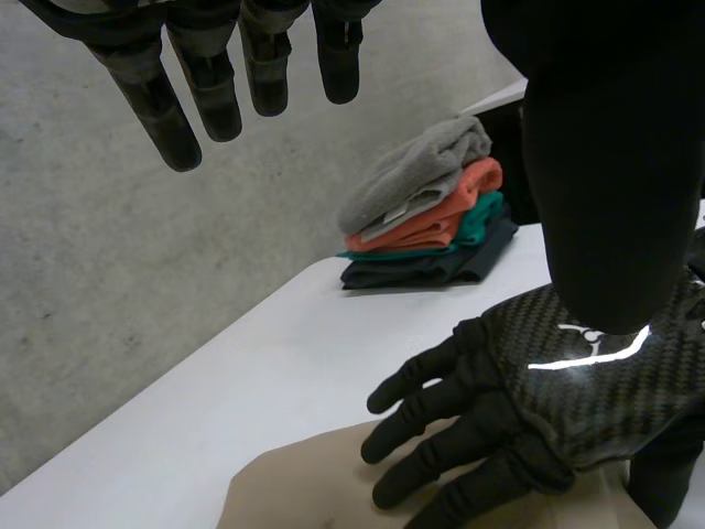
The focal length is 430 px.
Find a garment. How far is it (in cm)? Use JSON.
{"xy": [454, 142], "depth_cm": 54.0}
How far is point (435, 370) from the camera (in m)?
0.261
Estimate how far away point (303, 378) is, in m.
0.506
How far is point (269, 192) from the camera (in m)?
0.902
